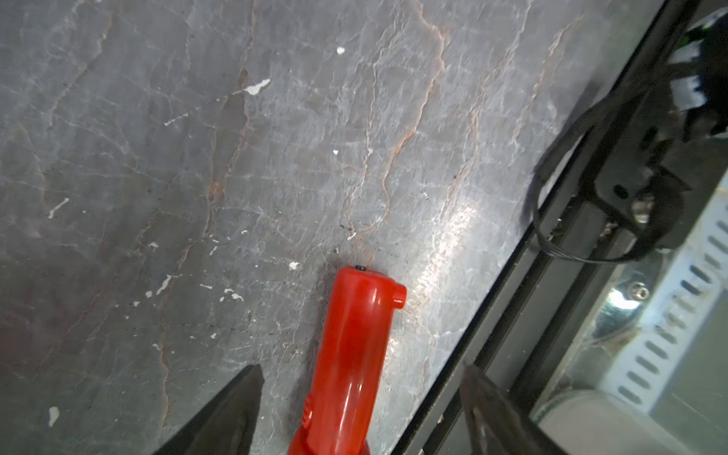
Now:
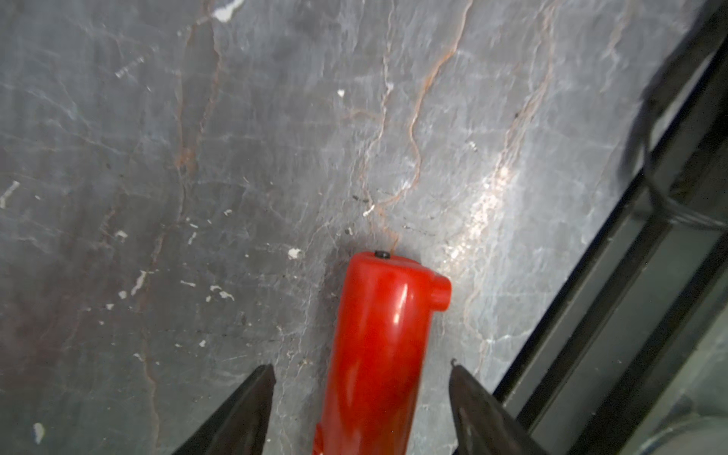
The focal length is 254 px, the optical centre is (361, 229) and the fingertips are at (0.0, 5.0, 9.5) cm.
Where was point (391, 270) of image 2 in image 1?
[366, 278]
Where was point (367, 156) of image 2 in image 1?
[352, 197]
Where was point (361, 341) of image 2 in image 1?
[342, 335]
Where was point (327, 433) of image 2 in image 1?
[313, 411]
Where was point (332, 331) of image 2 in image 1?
[320, 327]
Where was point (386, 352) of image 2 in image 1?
[360, 343]
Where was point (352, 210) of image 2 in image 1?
[339, 235]
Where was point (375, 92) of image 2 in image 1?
[360, 153]
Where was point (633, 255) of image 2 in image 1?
[530, 276]
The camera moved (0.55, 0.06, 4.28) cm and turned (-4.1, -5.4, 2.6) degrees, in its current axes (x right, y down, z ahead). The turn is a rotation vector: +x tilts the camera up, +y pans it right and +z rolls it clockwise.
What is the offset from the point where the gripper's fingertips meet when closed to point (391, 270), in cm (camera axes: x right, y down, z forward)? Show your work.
Match in image 1: (366, 278)
Lens distortion: small, but non-square pixels can throw off triangulation
Depth ≈ 8.8 cm
Right of the camera = (x - centre x) × depth / focal length = (391 - 361) × 8.8 / 254 = 1.0 cm
Down from the camera = (y - centre y) × depth / focal length = (270 - 229) × 8.8 / 254 = 1.4 cm
From the fingertips = (right, down, depth) - fingertips = (1.0, 1.4, 8.8) - (0.0, 5.0, 9.5) = (1.0, -3.6, -0.7) cm
Between the fingers? no
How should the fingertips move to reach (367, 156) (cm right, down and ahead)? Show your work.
Match in image 1: (352, 197)
Lens distortion: small
With the camera's turn undone = (352, 197) rotated by (4.1, 5.4, -2.6) degrees = (374, 178)
Parallax in y = 178 - 156 = 22 px
Pixels from centre = 178 - 229 = -51 px
Depth = (focal length × move down - pixels from centre × move ahead) / parallax = (254 × 0.06 - (-51) × 4.28) / 22 = (15.24 - (-218.28)) / 22 = 233.52 / 22 = 10.6 cm
Right of the camera ≈ 0.3 cm
Down from the camera ≈ -2.9 cm
From the fingertips = (right, down, depth) - fingertips = (0.3, -2.9, 10.6) - (0.0, 5.0, 9.5) = (0.3, -7.9, 1.1) cm
Between the fingers? no
